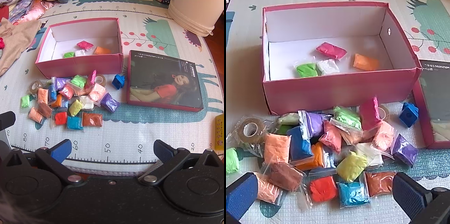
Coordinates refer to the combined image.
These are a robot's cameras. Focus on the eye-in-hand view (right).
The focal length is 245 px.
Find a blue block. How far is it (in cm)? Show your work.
Position in the image: (408, 114)
Endpoints: (405, 126), (413, 104)
Span in the image = sqrt((413 - 405)^2 + (126 - 104)^2) = 23 px
True span ≈ 4.6 cm
Distance from the camera = focal length * true span / span in the image = 245 * 4.6 / 23 = 49.0 cm
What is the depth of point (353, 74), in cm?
39.1
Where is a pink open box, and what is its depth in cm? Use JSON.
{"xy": [337, 93], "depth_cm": 43.0}
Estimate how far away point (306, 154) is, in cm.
39.4
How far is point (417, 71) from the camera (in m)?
0.415
